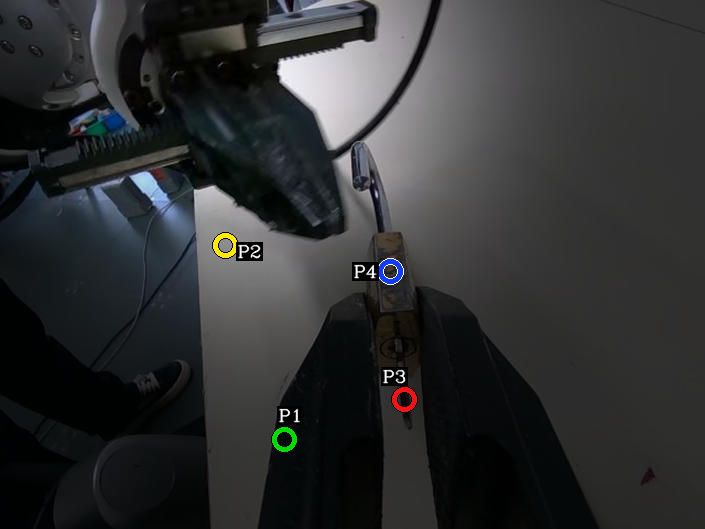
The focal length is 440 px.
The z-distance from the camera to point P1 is 6.2 centimetres.
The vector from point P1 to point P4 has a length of 4.7 centimetres.
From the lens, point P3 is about 10.6 centimetres away.
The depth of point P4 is 9.8 centimetres.
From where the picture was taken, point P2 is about 27.0 centimetres away.
